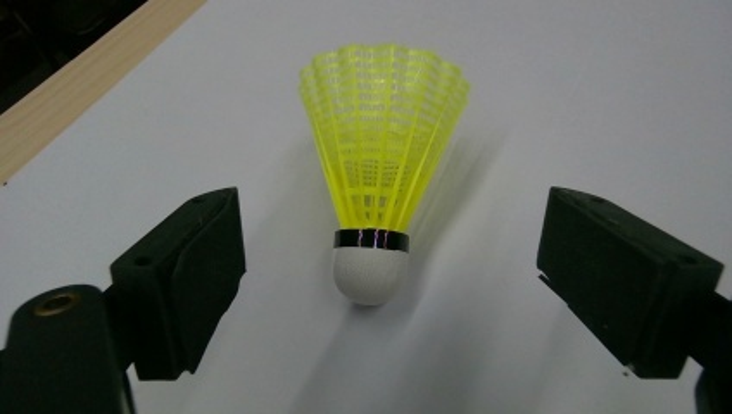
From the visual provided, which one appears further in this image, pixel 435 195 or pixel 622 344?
pixel 435 195

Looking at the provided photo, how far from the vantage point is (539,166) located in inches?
6.20

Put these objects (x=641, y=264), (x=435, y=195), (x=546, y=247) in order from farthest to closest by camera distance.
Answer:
(x=435, y=195) → (x=546, y=247) → (x=641, y=264)

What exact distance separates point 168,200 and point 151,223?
0.50 inches

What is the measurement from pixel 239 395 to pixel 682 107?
21.5 cm

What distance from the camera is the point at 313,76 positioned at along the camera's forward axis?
12.7 centimetres

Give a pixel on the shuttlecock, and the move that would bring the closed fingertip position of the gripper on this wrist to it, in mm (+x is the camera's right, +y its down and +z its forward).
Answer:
(385,163), offset (-3, -16, 12)

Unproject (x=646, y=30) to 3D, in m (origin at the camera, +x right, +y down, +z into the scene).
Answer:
(0.142, -0.090, 0.188)

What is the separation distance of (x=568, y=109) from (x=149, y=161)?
8.05 inches

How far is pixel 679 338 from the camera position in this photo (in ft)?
0.220

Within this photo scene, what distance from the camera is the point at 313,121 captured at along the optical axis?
131mm

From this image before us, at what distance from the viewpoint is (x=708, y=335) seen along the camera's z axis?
64 mm

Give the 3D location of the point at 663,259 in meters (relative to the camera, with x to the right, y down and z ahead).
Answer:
(0.052, 0.009, 0.065)

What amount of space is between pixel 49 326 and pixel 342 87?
9.6cm

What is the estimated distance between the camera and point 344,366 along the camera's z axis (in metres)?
0.129

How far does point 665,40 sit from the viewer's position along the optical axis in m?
0.183

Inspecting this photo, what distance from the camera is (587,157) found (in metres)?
0.156

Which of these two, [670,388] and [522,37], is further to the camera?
[522,37]
